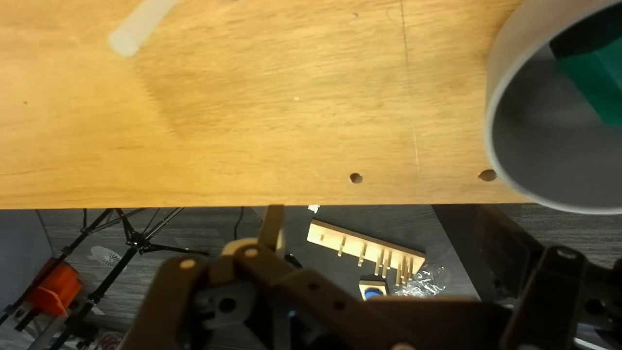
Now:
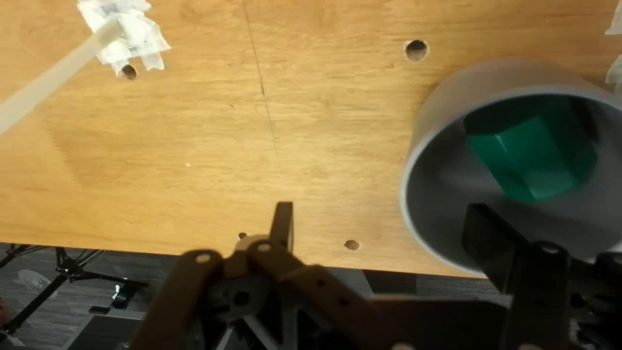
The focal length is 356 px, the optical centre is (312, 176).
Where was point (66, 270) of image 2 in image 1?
[135, 243]
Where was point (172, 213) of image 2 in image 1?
[276, 159]
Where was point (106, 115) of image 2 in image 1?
[205, 50]
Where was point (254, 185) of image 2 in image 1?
[375, 114]
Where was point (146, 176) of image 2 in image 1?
[247, 118]
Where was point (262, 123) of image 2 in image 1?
[392, 32]
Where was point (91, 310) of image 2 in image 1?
hidden
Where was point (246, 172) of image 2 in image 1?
[366, 99]
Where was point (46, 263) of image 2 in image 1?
[115, 239]
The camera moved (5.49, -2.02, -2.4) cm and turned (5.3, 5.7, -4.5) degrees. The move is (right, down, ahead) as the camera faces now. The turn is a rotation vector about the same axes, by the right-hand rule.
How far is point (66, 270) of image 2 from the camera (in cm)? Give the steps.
Match in image 1: (135, 243)
Lens distortion: small
Corrected for the turn = (135, 243) rotated by (-5.3, -5.7, 4.5) degrees = (77, 266)
Disparity in x = 77 − 66 = 11 px
Pixels from centre = 77 − 312 = -235 px
Depth = (focal length × move right − pixels from centre × move ahead) / disparity = (356 × 5.49 − (-235) × (-2.4)) / 11 = (1954.44 − 564) / 11 = 1390.44 / 11 = 126.4 cm
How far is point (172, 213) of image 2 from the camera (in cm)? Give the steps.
Match in image 1: (276, 159)
Lens distortion: small
Corrected for the turn = (276, 159) rotated by (-5.3, -5.7, 4.5) degrees = (240, 188)
Disparity in x = 240 − 172 = 68 px
Pixels from centre = 240 − 312 = -72 px
Depth = (focal length × move right − pixels from centre × move ahead) / disparity = (356 × 5.49 − (-72) × (-2.4)) / 68 = (1954.44 − 172.8) / 68 = 1781.64 / 68 = 26.2 cm
